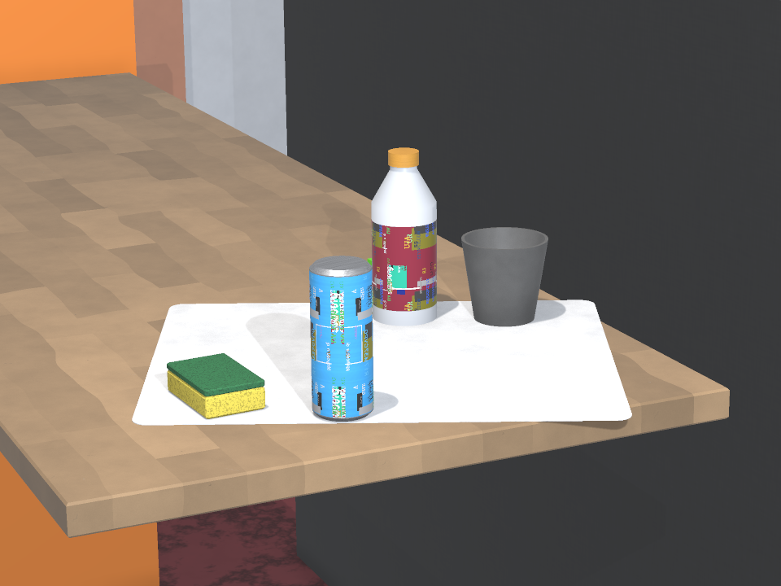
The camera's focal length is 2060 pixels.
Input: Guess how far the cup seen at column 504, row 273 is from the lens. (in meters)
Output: 1.98 meters
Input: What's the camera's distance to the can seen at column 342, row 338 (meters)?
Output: 1.73 meters
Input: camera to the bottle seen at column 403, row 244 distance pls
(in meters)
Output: 1.98 meters
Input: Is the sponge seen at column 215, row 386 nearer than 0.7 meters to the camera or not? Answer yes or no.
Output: No
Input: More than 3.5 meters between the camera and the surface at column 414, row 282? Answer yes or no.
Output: No
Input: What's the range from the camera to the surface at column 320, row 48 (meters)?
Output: 3.30 meters
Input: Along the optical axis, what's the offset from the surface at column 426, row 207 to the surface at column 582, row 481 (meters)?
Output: 0.70 meters
